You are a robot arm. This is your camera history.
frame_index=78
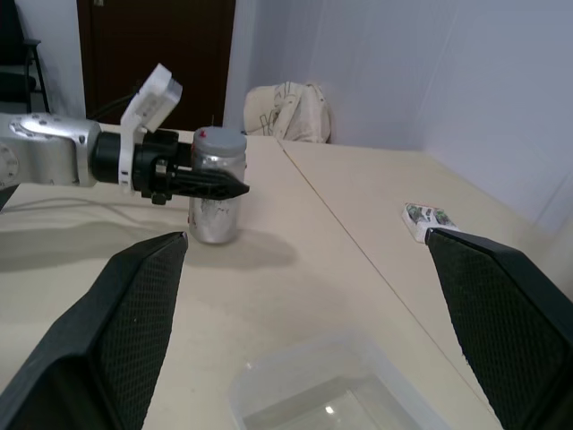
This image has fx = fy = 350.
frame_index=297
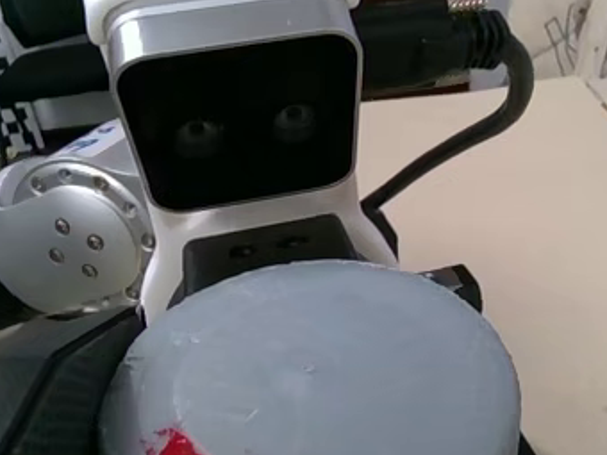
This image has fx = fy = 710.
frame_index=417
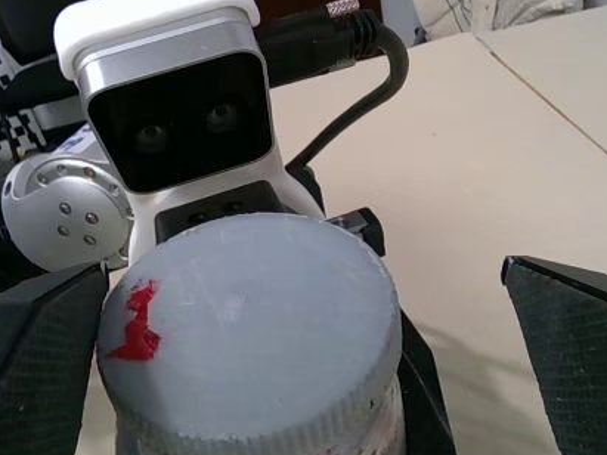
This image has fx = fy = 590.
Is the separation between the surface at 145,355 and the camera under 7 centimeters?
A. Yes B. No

B

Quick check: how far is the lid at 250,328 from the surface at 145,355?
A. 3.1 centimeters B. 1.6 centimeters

B

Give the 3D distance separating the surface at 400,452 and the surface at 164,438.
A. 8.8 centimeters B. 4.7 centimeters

B

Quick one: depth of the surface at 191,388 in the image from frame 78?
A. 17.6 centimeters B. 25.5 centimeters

B

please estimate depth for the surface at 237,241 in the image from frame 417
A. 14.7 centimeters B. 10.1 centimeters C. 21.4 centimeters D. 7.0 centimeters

B

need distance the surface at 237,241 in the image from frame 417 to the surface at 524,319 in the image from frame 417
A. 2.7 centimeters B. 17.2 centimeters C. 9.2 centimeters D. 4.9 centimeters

D

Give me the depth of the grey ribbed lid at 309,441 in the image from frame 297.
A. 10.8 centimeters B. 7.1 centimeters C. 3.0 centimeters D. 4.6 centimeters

B

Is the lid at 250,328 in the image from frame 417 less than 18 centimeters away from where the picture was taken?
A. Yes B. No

A

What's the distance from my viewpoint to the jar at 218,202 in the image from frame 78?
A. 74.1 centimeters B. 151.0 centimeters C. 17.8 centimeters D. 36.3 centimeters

D

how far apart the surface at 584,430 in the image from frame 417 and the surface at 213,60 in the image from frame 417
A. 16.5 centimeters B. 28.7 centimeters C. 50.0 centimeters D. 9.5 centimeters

D

